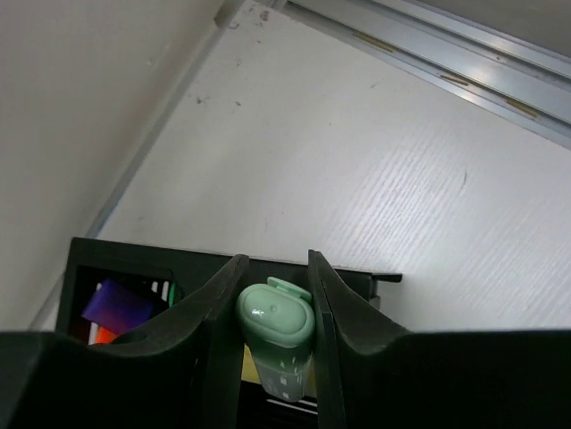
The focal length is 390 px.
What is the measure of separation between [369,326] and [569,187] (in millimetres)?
254

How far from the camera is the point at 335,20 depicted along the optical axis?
0.362m

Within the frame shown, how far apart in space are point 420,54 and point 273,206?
179 mm

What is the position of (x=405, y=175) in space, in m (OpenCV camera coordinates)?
(0.093, -0.030, 0.301)

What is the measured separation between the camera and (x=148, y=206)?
39.3cm

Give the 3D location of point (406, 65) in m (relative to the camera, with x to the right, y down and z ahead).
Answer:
(0.103, -0.126, 0.327)

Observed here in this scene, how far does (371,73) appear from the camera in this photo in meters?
0.324

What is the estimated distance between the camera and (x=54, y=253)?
1.377 ft

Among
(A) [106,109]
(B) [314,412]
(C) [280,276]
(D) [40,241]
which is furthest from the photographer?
(D) [40,241]

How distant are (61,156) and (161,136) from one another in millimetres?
93

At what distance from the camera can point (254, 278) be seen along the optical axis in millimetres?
190

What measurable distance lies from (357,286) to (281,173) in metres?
0.185

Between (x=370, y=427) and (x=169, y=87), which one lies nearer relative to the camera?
(x=370, y=427)

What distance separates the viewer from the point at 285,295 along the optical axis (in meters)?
0.109

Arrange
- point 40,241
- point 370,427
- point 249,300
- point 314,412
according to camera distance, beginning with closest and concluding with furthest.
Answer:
1. point 370,427
2. point 249,300
3. point 314,412
4. point 40,241

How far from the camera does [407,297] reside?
287 mm

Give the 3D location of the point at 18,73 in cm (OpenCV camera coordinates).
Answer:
(-20.4, -10.8, 29.8)

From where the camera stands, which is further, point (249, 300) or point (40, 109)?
point (40, 109)

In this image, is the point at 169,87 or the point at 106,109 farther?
the point at 169,87

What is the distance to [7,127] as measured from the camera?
0.313 metres

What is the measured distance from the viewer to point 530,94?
0.286m

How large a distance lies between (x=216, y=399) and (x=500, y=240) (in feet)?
0.816

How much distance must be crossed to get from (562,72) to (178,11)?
334 millimetres
